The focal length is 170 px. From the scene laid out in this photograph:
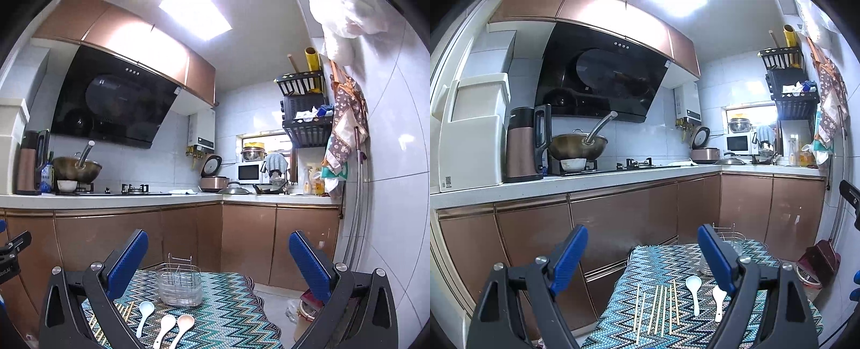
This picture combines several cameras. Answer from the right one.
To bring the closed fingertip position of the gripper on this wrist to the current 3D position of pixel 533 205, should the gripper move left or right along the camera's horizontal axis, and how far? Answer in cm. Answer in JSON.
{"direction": "left", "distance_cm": 33.6}

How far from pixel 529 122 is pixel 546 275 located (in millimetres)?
556

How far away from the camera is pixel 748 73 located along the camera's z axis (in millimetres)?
1299

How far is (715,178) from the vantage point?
1.185 metres

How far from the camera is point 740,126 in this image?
4.963 feet

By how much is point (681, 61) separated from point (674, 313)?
1.584 m

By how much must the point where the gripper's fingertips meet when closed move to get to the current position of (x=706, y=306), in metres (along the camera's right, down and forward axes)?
(0.172, 0.306, 0.198)

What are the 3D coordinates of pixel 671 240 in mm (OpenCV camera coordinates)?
(163, 337, 877)

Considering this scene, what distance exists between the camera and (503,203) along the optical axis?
13.99 inches

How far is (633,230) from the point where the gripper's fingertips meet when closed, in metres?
0.594

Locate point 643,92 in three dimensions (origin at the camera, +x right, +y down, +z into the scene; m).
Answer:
(0.007, -0.669, 1.113)

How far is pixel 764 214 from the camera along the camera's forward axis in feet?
3.219

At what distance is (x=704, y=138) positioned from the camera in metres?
1.797

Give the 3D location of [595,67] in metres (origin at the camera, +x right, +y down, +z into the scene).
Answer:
(-0.266, -0.642, 0.742)

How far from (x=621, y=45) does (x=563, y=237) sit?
108.1cm

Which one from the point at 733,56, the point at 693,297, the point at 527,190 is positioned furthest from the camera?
the point at 733,56

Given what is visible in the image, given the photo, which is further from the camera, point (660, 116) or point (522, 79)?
point (660, 116)

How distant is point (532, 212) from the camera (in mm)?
423

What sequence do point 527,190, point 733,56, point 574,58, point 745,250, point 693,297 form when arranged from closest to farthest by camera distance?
point 693,297, point 527,190, point 745,250, point 574,58, point 733,56

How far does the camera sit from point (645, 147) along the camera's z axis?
56.99 inches

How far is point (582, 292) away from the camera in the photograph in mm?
536

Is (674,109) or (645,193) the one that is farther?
(674,109)

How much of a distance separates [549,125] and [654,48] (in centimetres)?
96.3

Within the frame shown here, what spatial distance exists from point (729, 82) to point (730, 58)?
0.354 metres

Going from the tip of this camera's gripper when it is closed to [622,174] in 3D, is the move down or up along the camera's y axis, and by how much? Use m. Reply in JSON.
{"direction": "up", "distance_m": 0.059}

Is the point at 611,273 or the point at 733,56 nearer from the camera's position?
the point at 611,273

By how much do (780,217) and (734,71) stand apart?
5.490 feet
